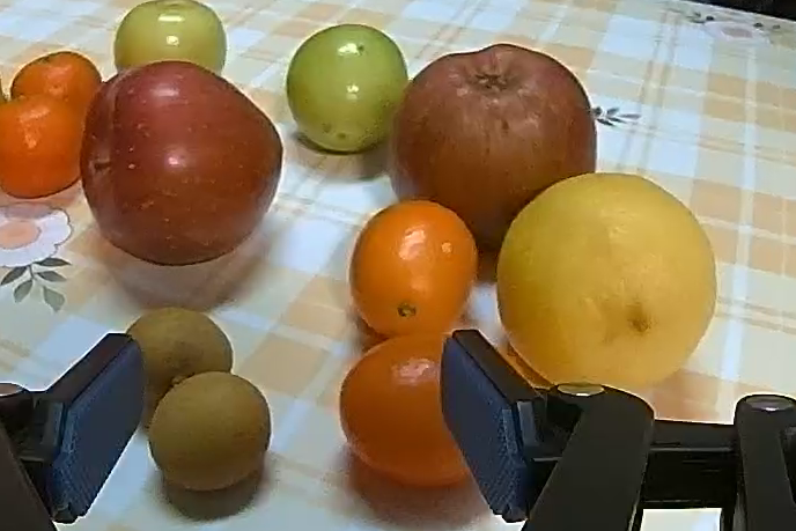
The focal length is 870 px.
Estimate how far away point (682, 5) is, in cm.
45.8
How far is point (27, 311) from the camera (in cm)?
25.2
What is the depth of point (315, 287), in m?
0.257
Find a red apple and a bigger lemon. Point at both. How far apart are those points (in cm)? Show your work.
Red apple: at (179, 160), depth ≈ 24.0 cm
Bigger lemon: at (604, 265), depth ≈ 18.5 cm
Difference in the image plane ≈ 10.4 cm
Depth difference = 24.0 − 18.5 = 5.5 cm
Distance = √(difference in the image plane² + depth difference²) = √(10.4² + 5.5²) = 11.8 cm
